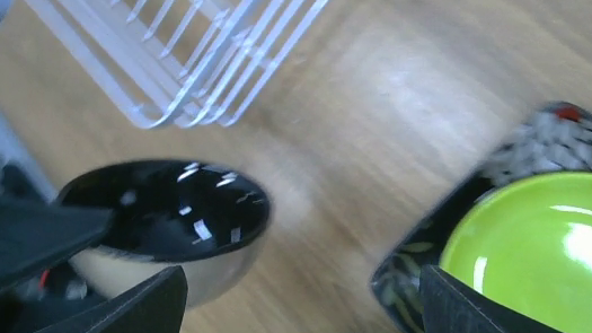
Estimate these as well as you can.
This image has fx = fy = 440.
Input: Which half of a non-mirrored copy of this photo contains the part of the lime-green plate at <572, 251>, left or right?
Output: Right
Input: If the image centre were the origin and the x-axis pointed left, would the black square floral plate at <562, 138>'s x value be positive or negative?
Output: Negative
